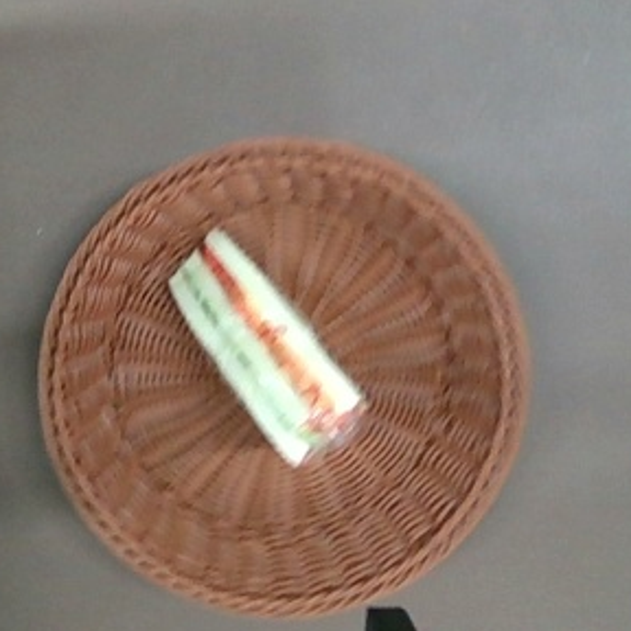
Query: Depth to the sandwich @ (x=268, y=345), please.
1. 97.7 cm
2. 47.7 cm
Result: 2. 47.7 cm
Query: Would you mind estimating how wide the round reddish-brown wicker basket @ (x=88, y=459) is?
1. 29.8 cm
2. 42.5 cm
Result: 1. 29.8 cm
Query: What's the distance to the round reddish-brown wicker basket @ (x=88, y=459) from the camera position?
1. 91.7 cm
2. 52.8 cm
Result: 2. 52.8 cm
